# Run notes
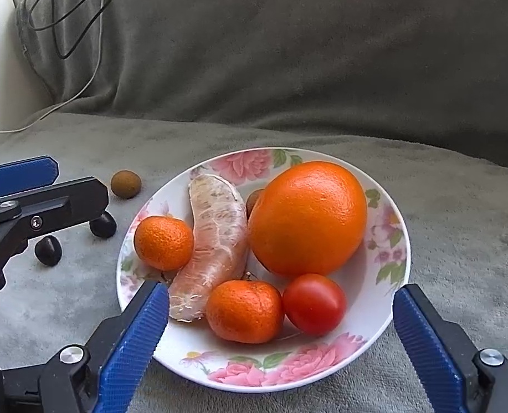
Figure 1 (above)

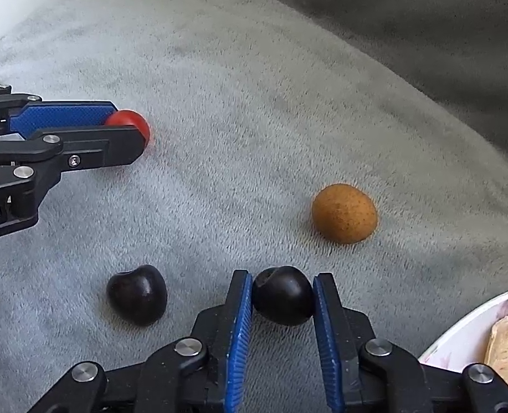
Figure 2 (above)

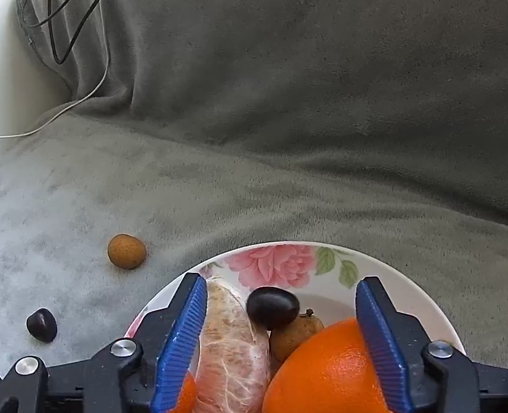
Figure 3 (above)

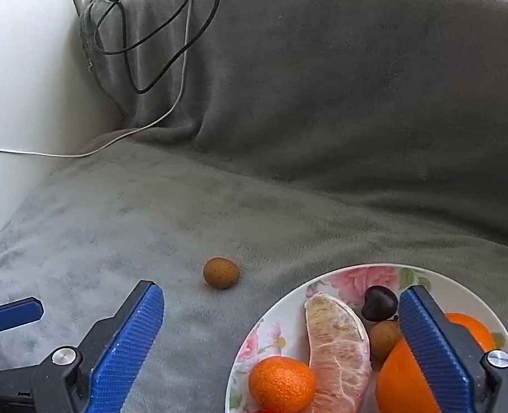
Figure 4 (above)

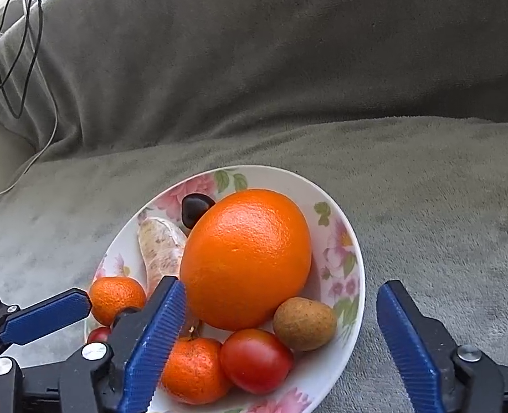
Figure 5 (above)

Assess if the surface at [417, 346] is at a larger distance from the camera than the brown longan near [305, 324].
nope

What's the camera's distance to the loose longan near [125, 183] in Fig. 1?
0.28 metres

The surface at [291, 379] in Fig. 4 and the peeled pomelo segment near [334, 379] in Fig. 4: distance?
0.03 metres

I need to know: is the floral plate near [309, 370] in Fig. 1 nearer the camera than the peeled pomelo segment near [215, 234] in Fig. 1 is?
yep

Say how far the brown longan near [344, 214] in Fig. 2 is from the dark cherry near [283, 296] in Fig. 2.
0.04 metres

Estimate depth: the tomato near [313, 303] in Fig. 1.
0.16 metres

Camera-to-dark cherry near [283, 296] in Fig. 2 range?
0.12 metres

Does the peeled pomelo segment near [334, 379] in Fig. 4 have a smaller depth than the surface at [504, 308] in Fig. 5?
nope

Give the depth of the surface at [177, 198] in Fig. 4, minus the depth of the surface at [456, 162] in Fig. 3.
0.15 metres

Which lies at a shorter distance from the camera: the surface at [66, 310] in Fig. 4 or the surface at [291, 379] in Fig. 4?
the surface at [291, 379] in Fig. 4

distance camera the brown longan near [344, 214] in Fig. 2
0.13 metres

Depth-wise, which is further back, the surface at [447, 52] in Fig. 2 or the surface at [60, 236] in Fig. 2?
the surface at [447, 52] in Fig. 2

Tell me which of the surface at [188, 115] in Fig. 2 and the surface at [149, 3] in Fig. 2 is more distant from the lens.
the surface at [149, 3] in Fig. 2

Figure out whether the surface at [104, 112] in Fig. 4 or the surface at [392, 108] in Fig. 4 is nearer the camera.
the surface at [392, 108] in Fig. 4

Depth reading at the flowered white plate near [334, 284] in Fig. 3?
0.17 metres

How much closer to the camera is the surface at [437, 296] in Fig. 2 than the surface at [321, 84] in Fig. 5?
0.13 metres

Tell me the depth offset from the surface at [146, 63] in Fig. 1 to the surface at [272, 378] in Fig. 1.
-0.22 metres

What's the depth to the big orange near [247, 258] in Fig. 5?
0.15 metres

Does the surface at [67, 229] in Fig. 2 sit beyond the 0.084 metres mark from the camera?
yep

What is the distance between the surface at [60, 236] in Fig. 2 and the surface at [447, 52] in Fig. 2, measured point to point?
0.26 metres

